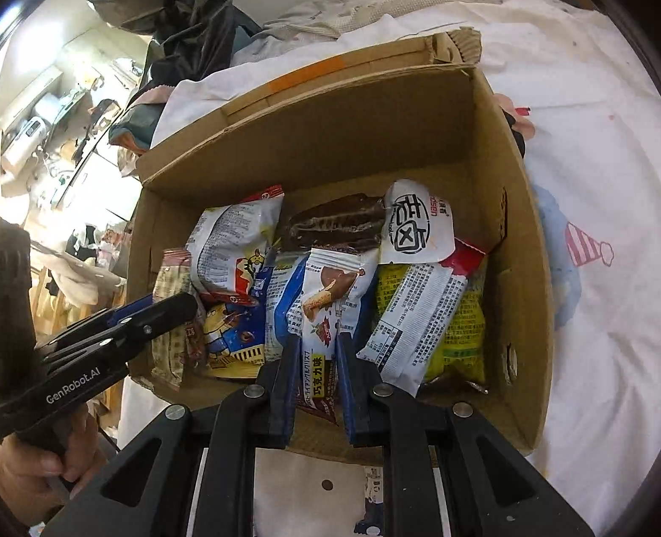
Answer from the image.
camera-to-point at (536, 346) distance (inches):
3.0
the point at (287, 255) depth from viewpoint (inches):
7.7
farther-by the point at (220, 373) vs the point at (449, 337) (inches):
2.3
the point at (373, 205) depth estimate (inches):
6.5
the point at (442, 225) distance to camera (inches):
5.4
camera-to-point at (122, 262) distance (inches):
48.6
